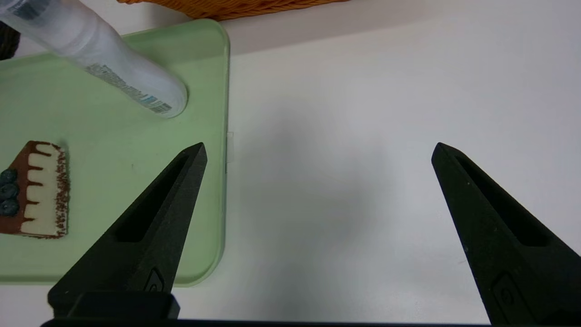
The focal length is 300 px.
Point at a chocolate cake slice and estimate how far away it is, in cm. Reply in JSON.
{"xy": [33, 180], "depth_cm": 28.2}
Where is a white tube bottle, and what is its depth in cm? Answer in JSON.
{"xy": [59, 23], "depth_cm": 18.4}
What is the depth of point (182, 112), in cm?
30.5
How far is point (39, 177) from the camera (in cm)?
28.8
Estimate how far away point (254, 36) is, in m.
0.31
